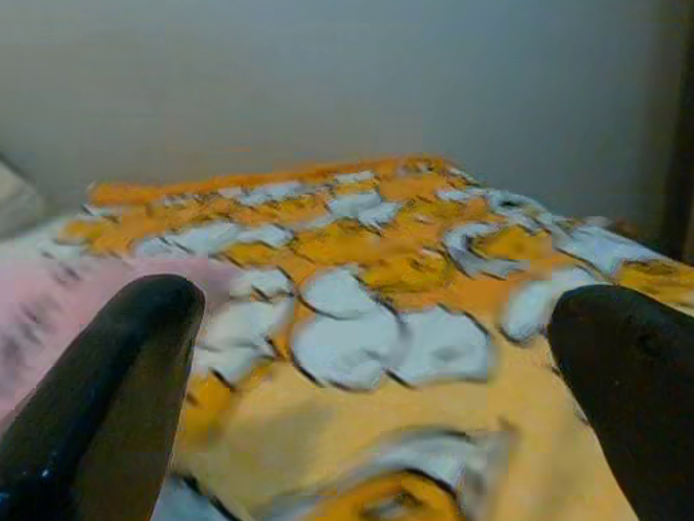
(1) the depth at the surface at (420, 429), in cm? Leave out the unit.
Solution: 38.3
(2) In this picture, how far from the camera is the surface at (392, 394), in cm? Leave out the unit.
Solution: 43.1
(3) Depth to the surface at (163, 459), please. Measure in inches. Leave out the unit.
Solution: 3.4
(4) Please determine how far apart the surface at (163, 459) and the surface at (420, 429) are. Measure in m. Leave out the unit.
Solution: 0.321
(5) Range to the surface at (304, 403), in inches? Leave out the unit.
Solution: 17.2
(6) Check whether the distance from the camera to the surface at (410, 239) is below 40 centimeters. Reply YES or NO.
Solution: NO
